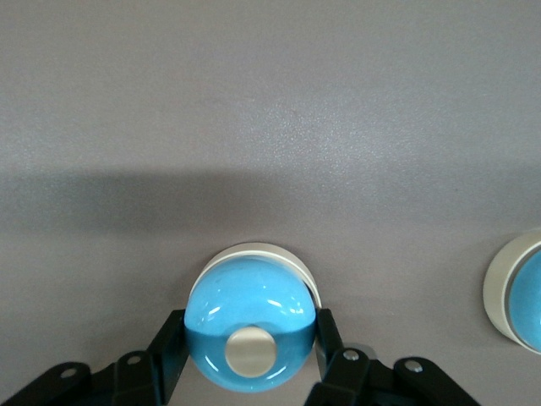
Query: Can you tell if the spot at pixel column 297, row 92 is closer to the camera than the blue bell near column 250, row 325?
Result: No.
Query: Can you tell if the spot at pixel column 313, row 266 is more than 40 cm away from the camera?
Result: No.
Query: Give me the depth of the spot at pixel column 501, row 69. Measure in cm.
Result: It's 16.1 cm away.
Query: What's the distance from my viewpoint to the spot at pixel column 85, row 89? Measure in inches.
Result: That's 6.0 in.
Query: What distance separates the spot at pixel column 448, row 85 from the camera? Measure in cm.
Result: It's 16.1 cm away.
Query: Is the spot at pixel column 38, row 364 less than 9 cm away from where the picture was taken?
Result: No.
